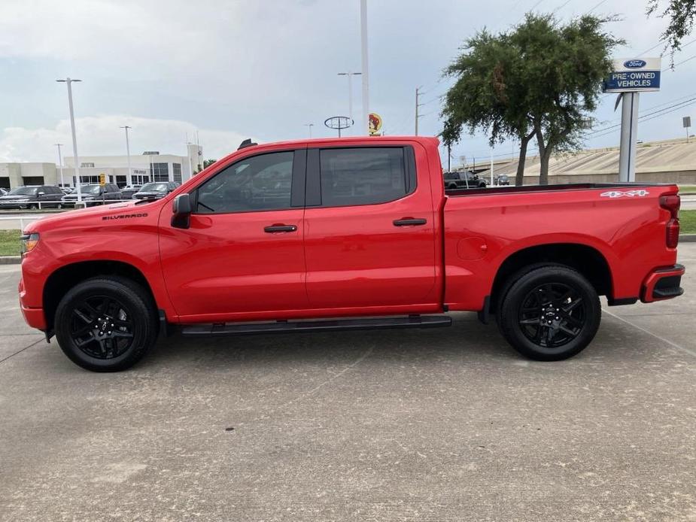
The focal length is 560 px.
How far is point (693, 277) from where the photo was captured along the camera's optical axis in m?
8.35

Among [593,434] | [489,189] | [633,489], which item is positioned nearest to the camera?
[633,489]

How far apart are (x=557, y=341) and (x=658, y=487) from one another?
2032 mm

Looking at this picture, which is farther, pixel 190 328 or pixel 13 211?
pixel 13 211

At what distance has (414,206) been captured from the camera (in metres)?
4.73

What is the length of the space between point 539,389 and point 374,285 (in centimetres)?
153

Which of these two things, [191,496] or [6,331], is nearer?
[191,496]

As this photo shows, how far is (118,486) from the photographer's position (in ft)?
10.2

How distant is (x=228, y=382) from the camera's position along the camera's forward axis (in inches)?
184

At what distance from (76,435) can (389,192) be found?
2.97 meters

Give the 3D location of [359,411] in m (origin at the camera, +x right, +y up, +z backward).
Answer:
(0.08, -1.07, -4.00)

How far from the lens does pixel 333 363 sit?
5.05 meters

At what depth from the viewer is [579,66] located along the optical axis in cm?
2189

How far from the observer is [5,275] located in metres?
10.5

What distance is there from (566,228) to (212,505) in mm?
3454

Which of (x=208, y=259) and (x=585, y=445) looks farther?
(x=208, y=259)

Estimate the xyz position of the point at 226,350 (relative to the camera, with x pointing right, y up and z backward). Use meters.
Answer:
(-1.20, -0.88, -5.52)

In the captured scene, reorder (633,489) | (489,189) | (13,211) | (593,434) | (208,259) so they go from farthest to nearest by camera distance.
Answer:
(13,211) → (489,189) → (208,259) → (593,434) → (633,489)

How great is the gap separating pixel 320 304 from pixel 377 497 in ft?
6.93

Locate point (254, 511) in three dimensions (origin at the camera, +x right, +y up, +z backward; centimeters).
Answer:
(-47, -127, -285)

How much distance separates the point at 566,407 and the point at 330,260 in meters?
2.12

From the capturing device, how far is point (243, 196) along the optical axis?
479cm

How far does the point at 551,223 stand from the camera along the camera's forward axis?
15.4 ft
